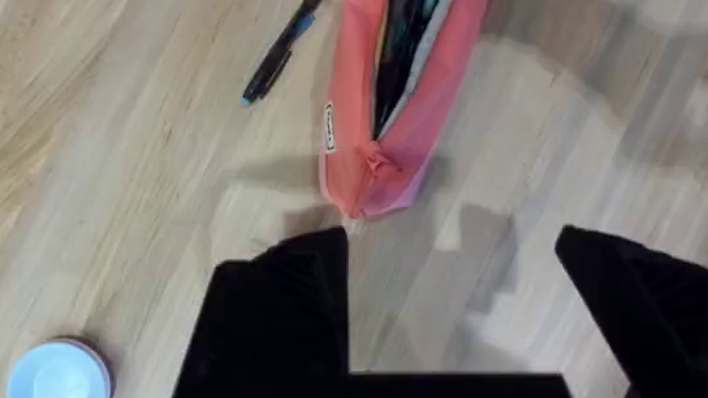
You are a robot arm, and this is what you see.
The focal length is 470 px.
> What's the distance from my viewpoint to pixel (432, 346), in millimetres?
About 391 mm.
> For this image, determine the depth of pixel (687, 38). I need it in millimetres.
I'd estimate 402 mm.
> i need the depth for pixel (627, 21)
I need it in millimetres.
402 mm.
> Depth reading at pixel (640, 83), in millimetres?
Somewhere near 400 mm.
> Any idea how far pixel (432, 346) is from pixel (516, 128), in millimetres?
Looks like 194 mm.
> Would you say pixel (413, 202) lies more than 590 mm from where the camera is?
nope
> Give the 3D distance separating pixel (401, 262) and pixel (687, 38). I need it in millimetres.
303 mm
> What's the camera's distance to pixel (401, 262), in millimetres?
393 mm, roughly.
